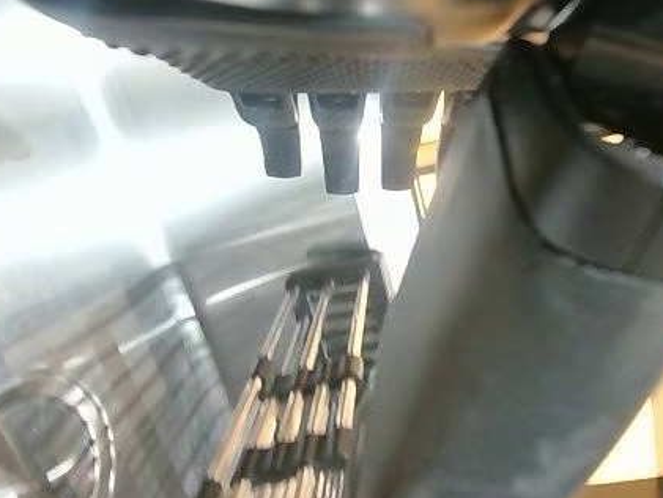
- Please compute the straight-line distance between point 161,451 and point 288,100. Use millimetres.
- approx 362 millimetres
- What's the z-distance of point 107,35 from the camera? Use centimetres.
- 6.2 centimetres.
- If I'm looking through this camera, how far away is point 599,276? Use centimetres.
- It's about 4.5 centimetres away.
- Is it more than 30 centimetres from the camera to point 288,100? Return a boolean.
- false
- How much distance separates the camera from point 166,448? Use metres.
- I'd say 0.418 metres.
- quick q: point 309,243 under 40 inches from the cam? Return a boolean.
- true
